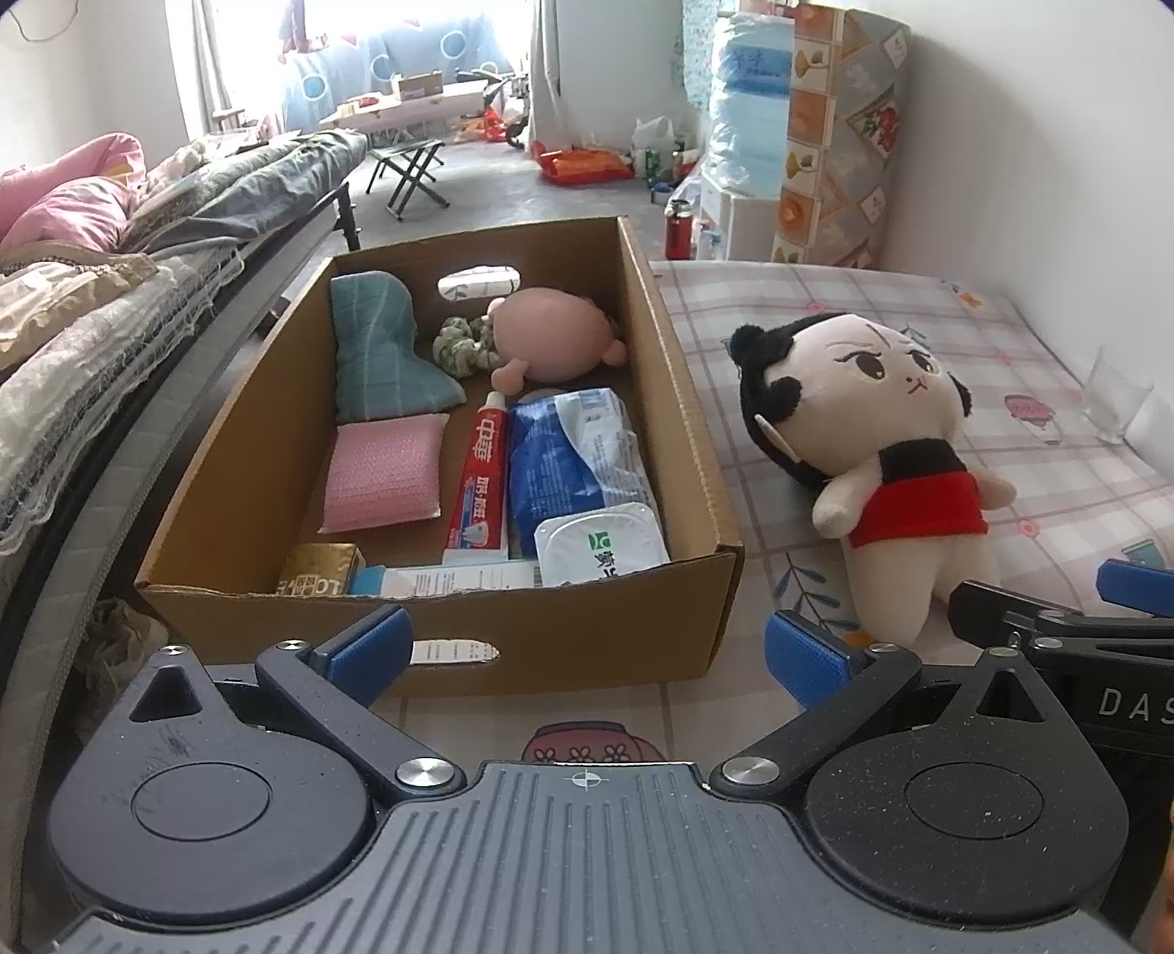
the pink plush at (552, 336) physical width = 9.3 centimeters
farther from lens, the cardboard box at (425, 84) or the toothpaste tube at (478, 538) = the cardboard box
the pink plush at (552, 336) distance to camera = 41.1 centimeters
